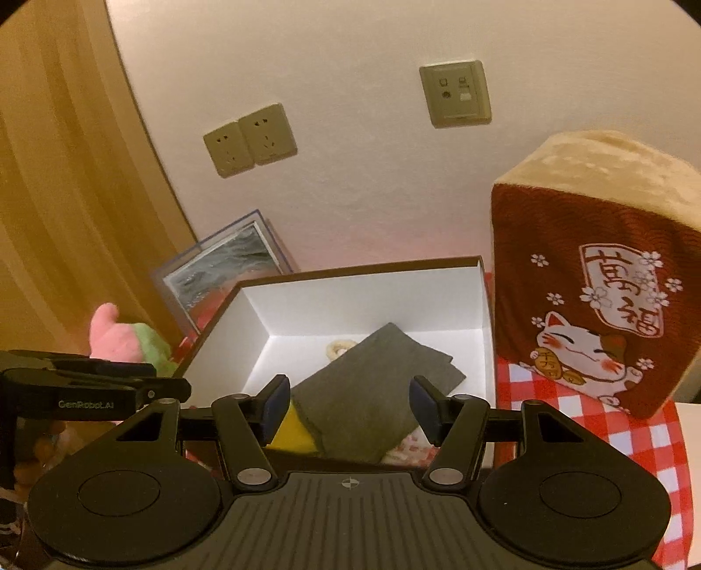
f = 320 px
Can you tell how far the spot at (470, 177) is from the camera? 0.426m
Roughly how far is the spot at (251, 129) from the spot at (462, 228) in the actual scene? 0.374m
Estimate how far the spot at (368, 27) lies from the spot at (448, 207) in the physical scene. 0.294m
